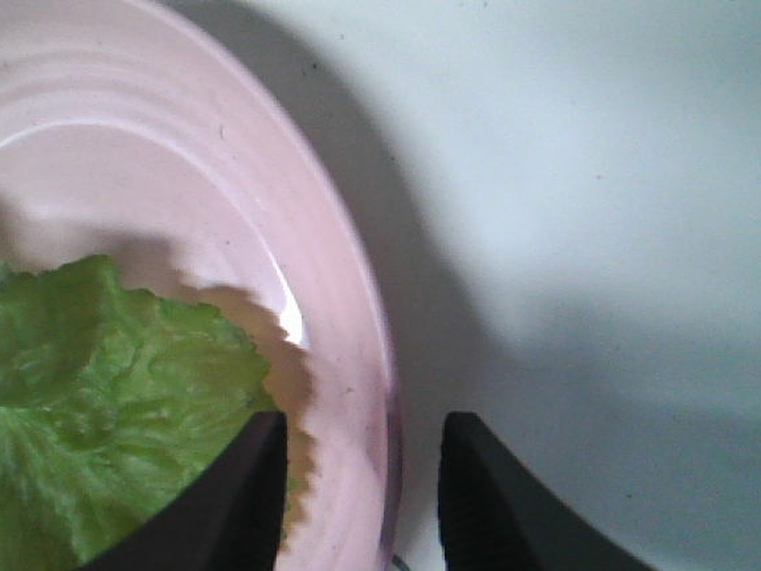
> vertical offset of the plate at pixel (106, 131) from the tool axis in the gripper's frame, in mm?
up 49 mm
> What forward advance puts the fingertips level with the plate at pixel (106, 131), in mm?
73 mm
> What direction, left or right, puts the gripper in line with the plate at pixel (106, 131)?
left
